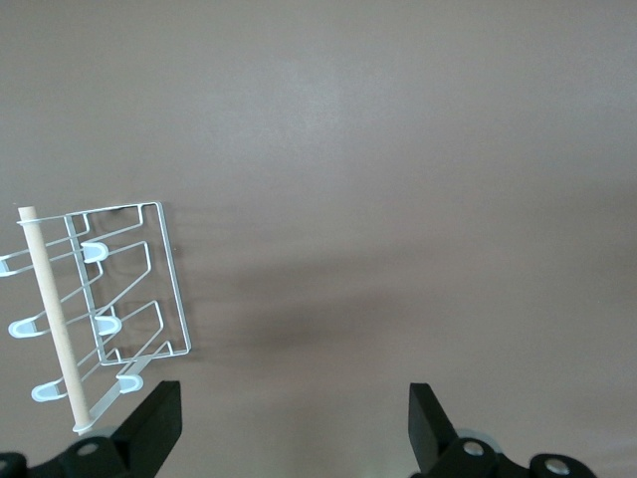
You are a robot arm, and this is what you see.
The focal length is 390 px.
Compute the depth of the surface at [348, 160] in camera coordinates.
Roughly 53.5 cm from the viewpoint.
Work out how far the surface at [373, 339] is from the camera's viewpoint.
58.7 cm, roughly.
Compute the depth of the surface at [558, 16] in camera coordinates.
The depth is 51.0 cm.
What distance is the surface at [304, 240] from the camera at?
It's roughly 55.4 cm from the lens.
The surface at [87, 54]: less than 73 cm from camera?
yes
